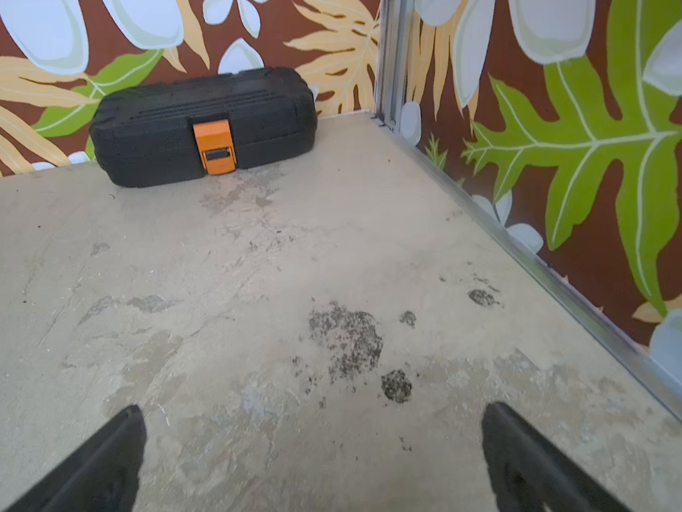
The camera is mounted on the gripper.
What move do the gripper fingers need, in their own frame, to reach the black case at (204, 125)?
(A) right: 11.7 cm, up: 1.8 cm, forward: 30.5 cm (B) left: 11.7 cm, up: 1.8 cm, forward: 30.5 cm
B
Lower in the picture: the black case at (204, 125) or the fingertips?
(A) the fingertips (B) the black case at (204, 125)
A
